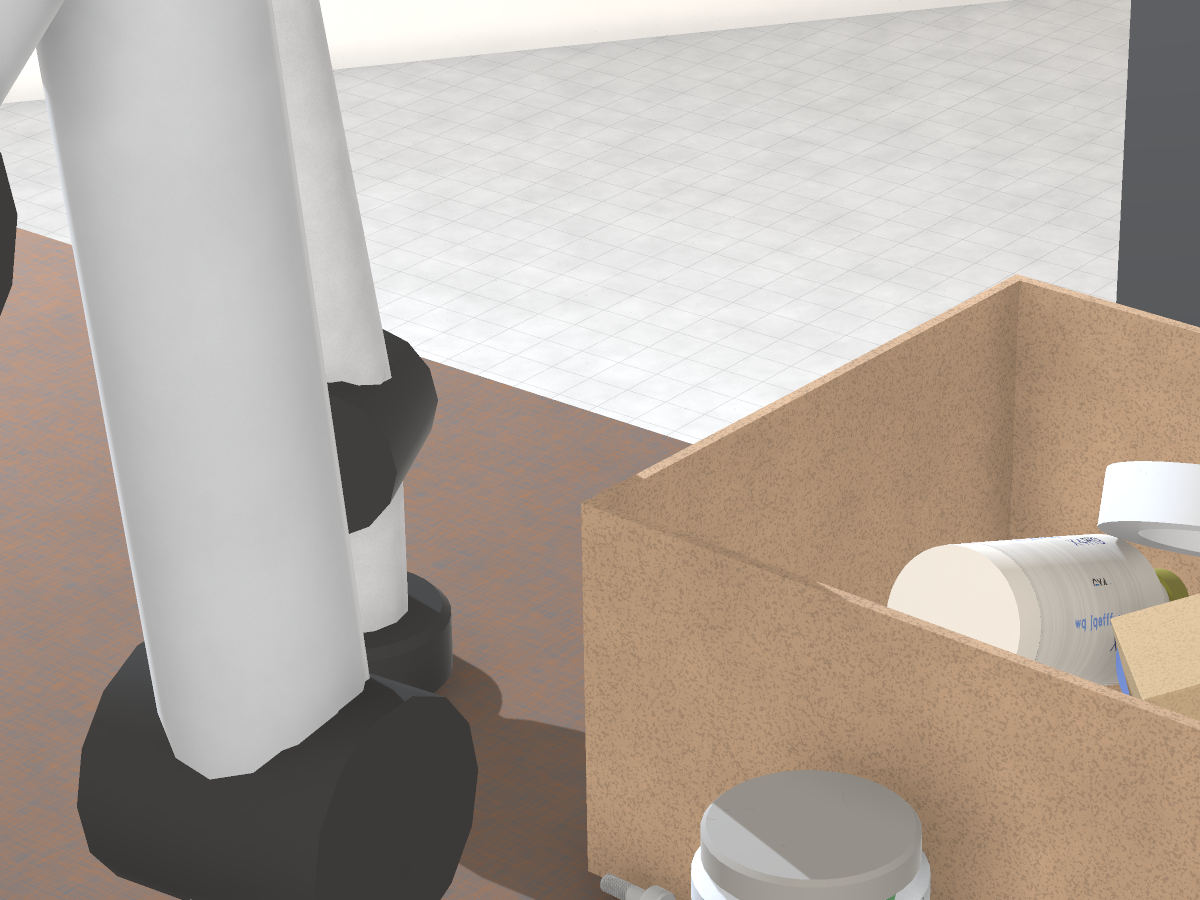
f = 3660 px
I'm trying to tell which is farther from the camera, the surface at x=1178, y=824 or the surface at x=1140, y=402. surface at x=1140, y=402
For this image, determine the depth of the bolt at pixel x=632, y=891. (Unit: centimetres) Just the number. 148
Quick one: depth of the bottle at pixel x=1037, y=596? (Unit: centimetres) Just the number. 142
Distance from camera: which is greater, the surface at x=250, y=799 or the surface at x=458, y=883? surface at x=458, y=883
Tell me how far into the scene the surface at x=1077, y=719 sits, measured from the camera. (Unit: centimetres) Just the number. 131
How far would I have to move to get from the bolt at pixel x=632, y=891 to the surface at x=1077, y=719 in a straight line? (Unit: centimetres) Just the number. 25
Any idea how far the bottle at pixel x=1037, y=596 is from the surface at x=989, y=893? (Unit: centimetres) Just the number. 12
